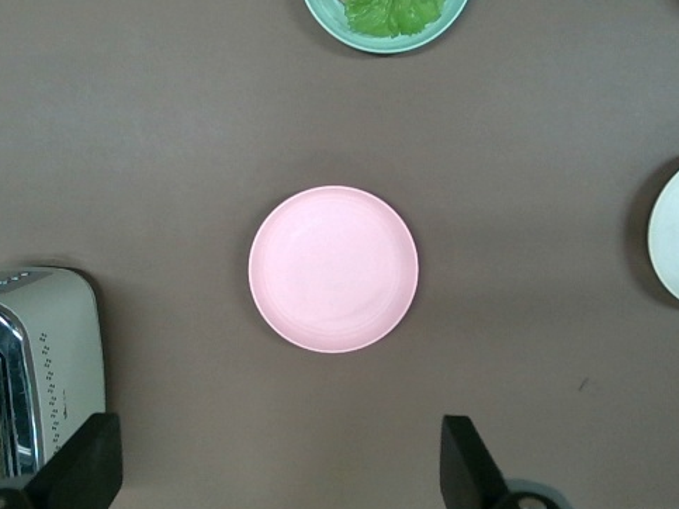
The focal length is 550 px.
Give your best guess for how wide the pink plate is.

The pink plate: about 0.199 m.

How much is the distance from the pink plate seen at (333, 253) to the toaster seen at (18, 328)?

roughly 0.343 m

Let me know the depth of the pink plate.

The pink plate sits about 0.660 m away.

